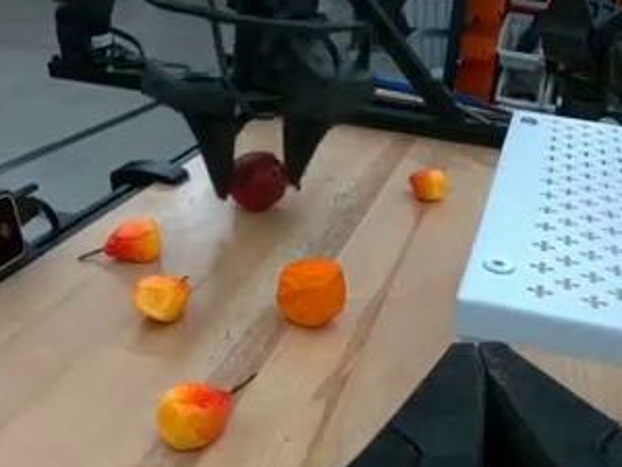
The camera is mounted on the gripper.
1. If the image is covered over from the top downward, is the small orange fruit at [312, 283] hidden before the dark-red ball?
no
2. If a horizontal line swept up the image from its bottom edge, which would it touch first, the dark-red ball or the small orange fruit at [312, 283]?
the small orange fruit
